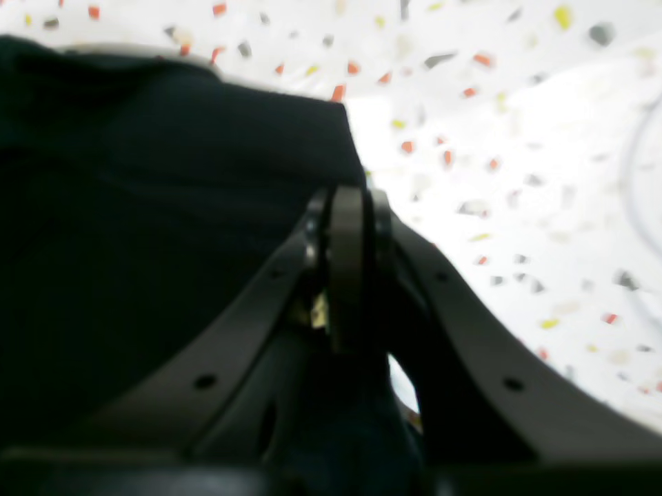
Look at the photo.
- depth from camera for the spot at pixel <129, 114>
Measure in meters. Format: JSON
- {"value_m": 0.180}
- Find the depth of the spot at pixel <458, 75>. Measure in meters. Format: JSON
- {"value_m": 0.211}
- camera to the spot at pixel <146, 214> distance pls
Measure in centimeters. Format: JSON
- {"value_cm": 18.2}
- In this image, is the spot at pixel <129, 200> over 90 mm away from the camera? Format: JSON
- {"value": true}
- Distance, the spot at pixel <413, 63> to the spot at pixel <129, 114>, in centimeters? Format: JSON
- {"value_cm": 15.0}
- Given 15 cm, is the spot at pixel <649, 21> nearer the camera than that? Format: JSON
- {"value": false}
